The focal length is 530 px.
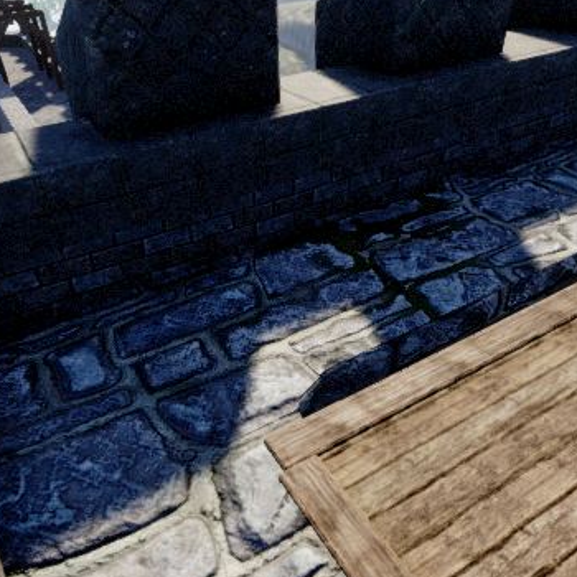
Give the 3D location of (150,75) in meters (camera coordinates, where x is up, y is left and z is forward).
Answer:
(1.41, 0.92, 3.48)

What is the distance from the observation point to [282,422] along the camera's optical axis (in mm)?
2862

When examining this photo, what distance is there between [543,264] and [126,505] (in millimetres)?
3350

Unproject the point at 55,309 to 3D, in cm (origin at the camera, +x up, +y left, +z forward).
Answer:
(-15, 165, 365)

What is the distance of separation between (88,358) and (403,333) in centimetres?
203

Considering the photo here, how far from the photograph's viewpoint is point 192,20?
346cm

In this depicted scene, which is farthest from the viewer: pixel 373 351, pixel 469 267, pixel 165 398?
pixel 469 267

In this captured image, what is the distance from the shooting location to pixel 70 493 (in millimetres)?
2521

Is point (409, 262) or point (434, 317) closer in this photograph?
point (434, 317)

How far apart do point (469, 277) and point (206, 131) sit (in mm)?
2165

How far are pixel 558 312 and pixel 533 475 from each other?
4.41ft

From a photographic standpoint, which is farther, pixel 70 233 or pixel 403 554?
pixel 70 233

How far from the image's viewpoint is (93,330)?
139 inches

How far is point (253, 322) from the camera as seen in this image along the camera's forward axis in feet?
11.7

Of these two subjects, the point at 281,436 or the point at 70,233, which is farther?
the point at 70,233

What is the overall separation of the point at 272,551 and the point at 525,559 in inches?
42.1

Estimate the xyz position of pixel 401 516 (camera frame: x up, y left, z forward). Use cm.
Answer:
(-105, -51, 242)

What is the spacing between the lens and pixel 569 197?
16.2 feet

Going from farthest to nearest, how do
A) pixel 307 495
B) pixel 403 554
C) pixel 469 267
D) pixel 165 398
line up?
1. pixel 469 267
2. pixel 165 398
3. pixel 307 495
4. pixel 403 554

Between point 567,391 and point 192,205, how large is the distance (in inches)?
106

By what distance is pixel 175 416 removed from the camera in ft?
9.55

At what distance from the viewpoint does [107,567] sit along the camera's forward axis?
87.7 inches

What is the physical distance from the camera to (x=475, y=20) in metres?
4.80
